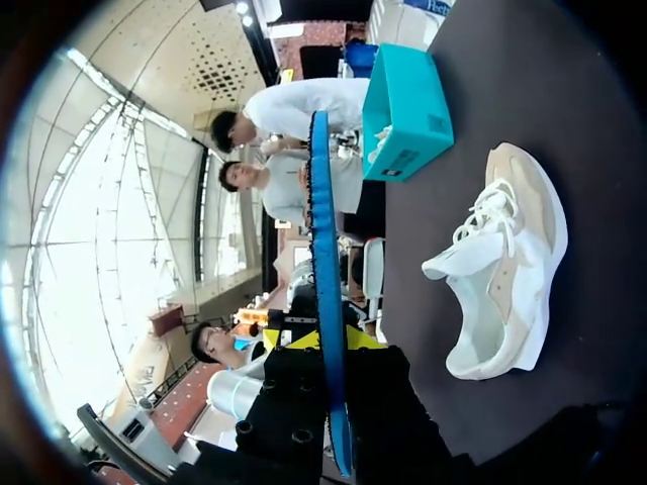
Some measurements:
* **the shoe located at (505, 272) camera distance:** 0.15 meters
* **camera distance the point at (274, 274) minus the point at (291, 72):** 2.89 meters
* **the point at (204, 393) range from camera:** 2.28 meters
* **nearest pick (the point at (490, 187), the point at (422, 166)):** The point at (490, 187)
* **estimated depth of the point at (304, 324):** 0.29 meters
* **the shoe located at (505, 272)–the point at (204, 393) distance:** 3.85 meters
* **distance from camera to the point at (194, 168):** 5.09 meters
